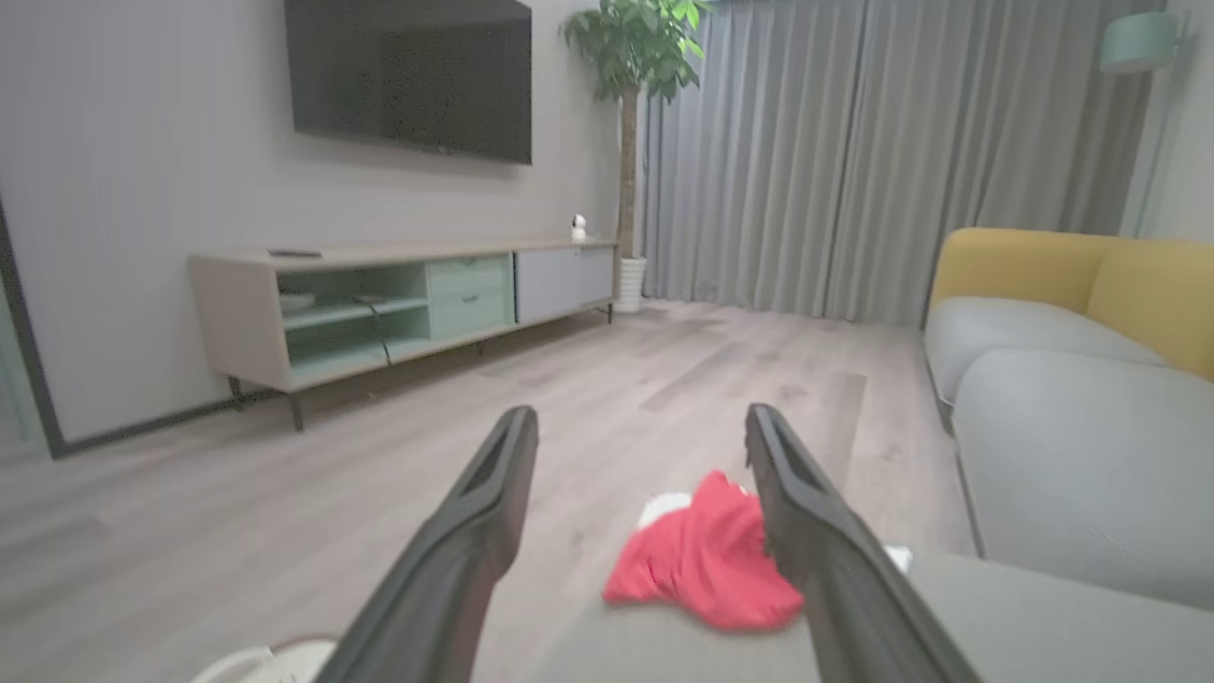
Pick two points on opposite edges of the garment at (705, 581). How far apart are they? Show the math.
Real size ≈ 12.5 cm
Edge pixels: (657, 519), (744, 630)
Size in the image = sqrt((744 - 657)^2 + (630 - 519)^2) = 141 px
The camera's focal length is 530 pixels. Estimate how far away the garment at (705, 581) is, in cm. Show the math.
Depth = focal length * real size / size in the image = 530 * 12.5 / 141 = 47.0 cm
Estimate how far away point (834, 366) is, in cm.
251.6
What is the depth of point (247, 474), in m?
1.334
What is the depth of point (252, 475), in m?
1.324
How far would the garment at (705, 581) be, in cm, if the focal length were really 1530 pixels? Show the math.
Depth = focal length * real size / size in the image = 1530 * 12.5 / 141 = 135.6 cm
